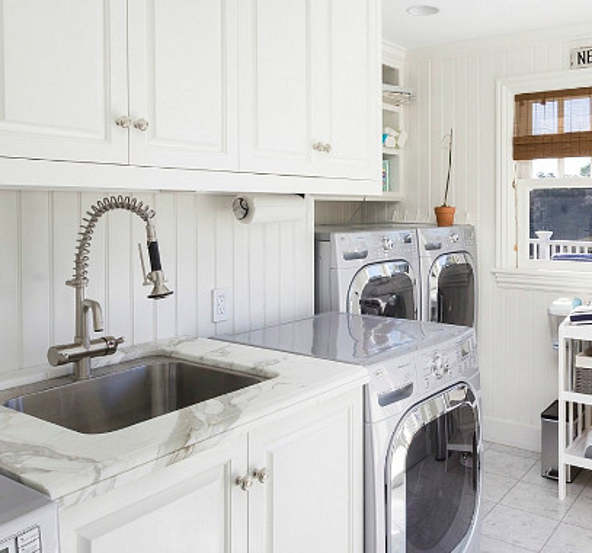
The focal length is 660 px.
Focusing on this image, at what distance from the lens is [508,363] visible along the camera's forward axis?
350 centimetres

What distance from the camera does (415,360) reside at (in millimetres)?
1823

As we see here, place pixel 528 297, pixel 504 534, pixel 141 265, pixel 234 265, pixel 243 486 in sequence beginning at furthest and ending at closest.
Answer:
1. pixel 528 297
2. pixel 504 534
3. pixel 234 265
4. pixel 141 265
5. pixel 243 486

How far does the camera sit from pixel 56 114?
1.30 meters

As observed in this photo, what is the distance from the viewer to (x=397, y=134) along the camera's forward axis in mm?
3582

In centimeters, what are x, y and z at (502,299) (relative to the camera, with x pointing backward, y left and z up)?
(-349, -111, -12)

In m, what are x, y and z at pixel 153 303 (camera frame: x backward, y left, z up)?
(-1.98, 0.42, -0.08)

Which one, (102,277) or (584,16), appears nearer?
(102,277)

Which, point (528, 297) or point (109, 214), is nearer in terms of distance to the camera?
point (109, 214)

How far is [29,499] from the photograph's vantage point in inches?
39.0

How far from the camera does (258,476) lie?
138 centimetres

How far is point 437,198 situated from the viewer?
368cm

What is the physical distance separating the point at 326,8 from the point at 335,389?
111 cm

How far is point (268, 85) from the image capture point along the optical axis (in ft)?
5.82

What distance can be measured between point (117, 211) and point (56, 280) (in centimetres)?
26

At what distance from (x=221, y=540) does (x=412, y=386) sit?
702 millimetres

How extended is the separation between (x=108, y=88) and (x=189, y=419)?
70cm

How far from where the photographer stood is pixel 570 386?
3026 mm

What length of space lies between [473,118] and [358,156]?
1600mm

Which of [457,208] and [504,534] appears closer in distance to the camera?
[504,534]

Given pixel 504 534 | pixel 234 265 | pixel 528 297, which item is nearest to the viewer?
pixel 234 265

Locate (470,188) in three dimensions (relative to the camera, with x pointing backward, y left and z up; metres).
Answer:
(-3.55, -0.96, 0.48)

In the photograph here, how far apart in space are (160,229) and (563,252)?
2231 mm
